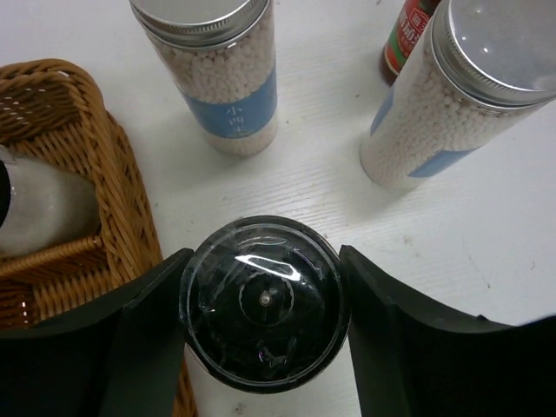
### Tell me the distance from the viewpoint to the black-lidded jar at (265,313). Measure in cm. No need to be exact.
11 cm.

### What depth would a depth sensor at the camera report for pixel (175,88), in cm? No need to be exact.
28 cm.

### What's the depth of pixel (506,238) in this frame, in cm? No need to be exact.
26 cm.

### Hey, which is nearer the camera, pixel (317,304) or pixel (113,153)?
Pixel (317,304).

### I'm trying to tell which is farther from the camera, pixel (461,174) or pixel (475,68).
Pixel (461,174).

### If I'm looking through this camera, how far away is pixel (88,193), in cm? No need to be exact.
24 cm.

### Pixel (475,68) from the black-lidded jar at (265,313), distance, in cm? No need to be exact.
11 cm.

